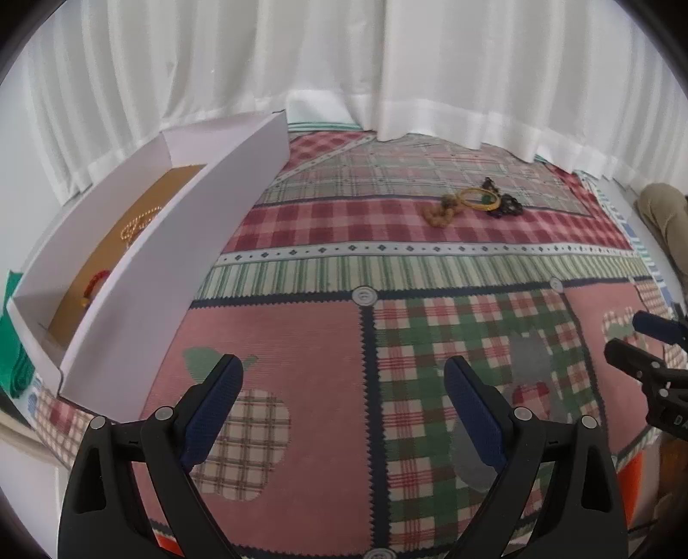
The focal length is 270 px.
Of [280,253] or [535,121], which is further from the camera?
[535,121]

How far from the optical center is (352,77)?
0.432m

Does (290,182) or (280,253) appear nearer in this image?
(280,253)

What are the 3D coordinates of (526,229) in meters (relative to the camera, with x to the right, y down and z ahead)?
(0.269, -0.080, 0.314)

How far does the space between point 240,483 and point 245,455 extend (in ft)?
0.079

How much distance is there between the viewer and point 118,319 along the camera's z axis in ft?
0.501

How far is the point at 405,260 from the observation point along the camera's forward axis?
28.0 centimetres

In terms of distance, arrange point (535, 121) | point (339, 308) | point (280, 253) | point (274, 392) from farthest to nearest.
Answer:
1. point (535, 121)
2. point (280, 253)
3. point (339, 308)
4. point (274, 392)

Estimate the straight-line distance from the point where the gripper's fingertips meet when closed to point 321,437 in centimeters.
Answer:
9.0

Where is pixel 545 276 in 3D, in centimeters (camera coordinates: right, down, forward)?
(25.3, -1.0, 25.8)

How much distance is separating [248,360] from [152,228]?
0.471ft

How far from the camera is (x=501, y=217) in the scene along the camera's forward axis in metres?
0.327

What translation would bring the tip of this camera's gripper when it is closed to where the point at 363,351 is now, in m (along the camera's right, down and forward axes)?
(0.019, 0.021, 0.087)

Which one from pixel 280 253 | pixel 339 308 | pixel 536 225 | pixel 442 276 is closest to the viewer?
pixel 339 308

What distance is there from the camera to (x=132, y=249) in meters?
0.168

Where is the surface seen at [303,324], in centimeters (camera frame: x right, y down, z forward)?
(-3.4, 3.5, 23.5)

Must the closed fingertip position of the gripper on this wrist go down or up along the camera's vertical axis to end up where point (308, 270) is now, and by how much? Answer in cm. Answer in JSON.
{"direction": "up", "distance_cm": 5.0}

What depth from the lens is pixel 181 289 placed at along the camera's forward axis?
0.766ft

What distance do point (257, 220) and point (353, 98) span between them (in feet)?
1.224

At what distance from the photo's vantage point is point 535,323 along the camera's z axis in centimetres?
22.2

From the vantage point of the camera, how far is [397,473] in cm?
15.0

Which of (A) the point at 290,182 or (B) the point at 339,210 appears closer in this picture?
(B) the point at 339,210

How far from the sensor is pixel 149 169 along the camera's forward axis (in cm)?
40.7

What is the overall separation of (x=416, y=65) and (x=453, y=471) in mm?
614

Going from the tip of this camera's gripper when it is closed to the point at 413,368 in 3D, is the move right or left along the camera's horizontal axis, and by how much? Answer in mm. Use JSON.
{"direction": "right", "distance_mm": 59}

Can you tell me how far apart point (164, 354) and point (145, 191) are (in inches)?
15.96

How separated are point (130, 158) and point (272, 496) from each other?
0.573 metres
